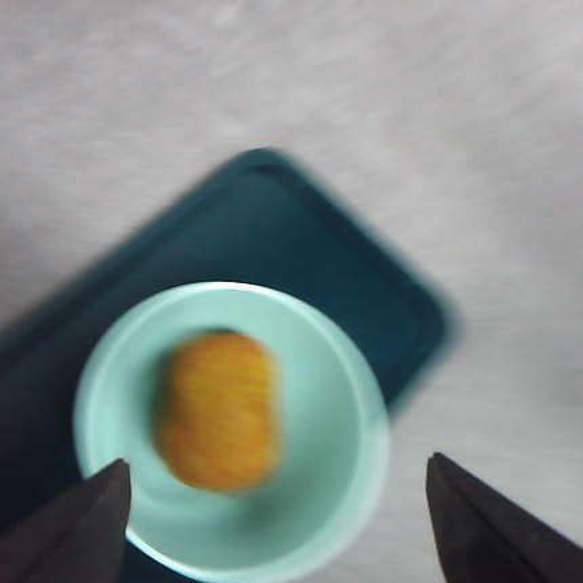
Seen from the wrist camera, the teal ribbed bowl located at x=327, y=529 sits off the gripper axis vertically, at 0.10 meters down.
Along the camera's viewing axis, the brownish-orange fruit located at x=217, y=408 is 0.26 meters out.
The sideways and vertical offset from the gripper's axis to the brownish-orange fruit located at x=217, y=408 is 0.03 meters to the left and 0.05 meters down.
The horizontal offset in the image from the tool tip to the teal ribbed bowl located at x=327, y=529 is 0.02 meters to the right.
